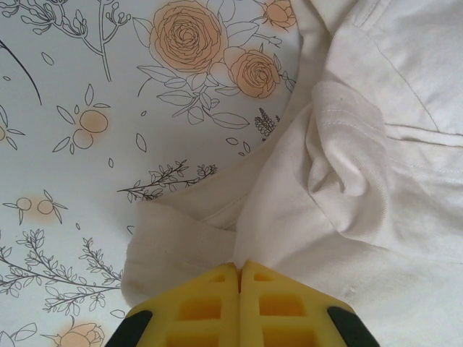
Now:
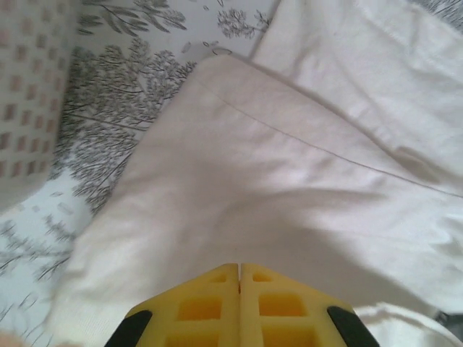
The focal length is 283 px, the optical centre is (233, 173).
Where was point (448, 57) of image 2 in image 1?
out of view
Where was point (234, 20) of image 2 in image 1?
out of view
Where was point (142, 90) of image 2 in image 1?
out of view
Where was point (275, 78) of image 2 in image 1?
out of view
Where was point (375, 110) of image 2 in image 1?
out of view
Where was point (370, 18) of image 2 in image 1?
out of view
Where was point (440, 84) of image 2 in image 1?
out of view
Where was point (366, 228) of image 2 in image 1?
out of view
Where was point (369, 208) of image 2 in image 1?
out of view
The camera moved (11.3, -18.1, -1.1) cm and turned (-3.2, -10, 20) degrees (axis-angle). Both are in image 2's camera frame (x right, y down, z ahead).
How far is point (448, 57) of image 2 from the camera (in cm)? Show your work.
Same point in image 1: out of view, so can't triangulate
Depth ~ 17.6 cm
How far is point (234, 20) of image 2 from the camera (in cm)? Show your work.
Same point in image 1: out of view, so can't triangulate
Depth ~ 16.8 cm
